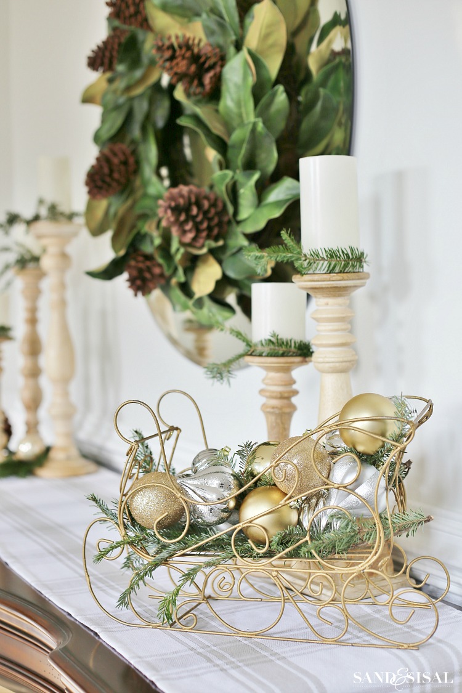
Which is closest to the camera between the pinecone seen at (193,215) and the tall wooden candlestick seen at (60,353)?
the pinecone
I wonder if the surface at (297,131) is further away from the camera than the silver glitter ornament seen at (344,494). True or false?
true
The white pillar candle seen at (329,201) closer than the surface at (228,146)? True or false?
true
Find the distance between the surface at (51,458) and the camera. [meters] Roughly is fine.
1.96m.
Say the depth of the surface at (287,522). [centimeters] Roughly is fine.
I'd say 112cm.
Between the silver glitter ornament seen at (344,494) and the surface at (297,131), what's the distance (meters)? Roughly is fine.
It's about 0.57m.
